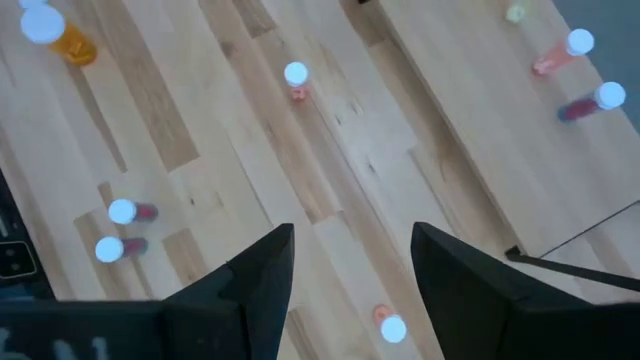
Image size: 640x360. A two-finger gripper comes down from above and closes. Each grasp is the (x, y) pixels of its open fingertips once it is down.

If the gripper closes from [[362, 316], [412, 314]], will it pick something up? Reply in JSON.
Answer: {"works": true}

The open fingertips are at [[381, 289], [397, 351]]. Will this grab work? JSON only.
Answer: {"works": true}

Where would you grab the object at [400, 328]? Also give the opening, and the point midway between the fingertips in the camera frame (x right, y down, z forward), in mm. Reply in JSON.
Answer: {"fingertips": [[371, 334], [402, 308]], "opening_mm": 46, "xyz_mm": [73, 159, 369]}

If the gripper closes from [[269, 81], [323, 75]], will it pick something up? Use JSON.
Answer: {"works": true}

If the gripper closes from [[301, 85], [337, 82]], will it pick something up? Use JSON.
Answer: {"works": false, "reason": "finger_hits_object"}

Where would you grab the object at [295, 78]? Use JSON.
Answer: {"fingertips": [[279, 84], [315, 84]]}

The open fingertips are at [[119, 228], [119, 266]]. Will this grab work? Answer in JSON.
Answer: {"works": true}

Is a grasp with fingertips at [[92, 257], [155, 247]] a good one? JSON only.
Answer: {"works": true}

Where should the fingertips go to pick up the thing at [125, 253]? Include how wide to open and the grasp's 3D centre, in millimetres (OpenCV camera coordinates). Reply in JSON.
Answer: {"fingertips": [[124, 228], [126, 267]], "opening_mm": 44, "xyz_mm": [-225, 75, 367]}

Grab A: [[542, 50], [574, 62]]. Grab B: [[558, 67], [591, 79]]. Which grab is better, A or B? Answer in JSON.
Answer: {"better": "A", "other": "finger_hits_object"}

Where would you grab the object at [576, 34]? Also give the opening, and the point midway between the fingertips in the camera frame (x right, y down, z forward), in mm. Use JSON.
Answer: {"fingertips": [[546, 39], [572, 72]], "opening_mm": 47, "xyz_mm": [269, -143, 366]}

